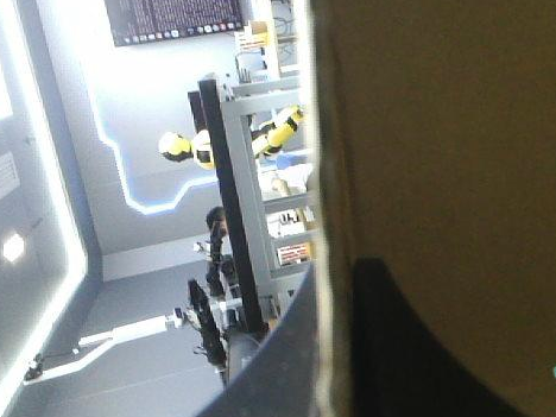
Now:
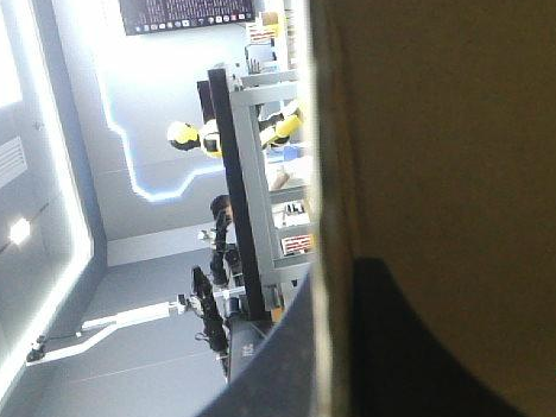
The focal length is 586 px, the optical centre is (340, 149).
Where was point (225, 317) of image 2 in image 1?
[222, 330]
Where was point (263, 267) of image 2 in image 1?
[259, 278]
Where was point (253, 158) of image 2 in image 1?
[246, 168]
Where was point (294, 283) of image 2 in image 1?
[290, 293]
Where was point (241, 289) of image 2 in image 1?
[238, 300]
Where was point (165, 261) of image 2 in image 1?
[161, 274]
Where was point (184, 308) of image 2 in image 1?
[181, 322]
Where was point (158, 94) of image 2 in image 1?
[149, 106]
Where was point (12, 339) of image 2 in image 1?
[8, 358]
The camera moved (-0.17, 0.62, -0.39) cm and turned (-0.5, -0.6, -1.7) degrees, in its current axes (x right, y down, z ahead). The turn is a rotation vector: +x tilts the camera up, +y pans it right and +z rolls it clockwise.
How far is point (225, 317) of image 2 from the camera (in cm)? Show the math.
Same point in image 1: (222, 330)
Lens distortion: small
With the camera's turn undone = (222, 330) rotated by (0.5, 0.6, 1.7) degrees = (223, 321)
Disparity in y = 321 - 317 = 4 px, too small to triangulate
Depth by eye ≈ 174.9 cm
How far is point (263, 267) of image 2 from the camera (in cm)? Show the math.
Same point in image 1: (259, 278)
Lens distortion: small
With the camera's turn undone = (259, 278) rotated by (0.5, 0.6, 1.7) degrees = (262, 270)
Disparity in y = 270 - 267 = 3 px, too small to triangulate
Depth by eye ≈ 168.7 cm
